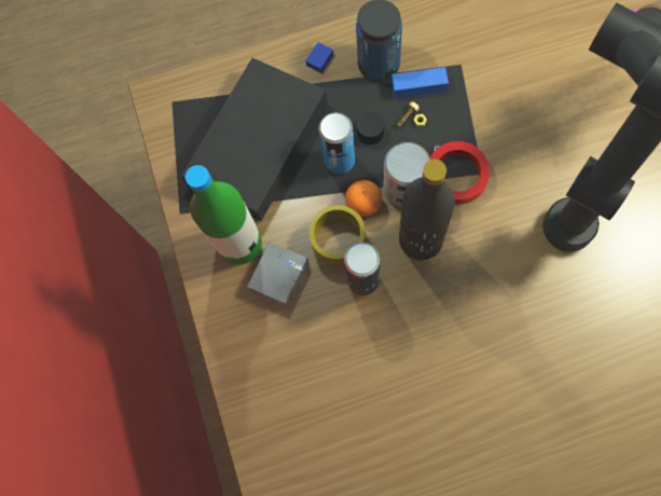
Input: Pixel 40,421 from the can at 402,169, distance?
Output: 0.64 m
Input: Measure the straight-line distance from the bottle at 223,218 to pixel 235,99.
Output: 0.31 m
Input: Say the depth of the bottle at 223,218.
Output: 1.04 m
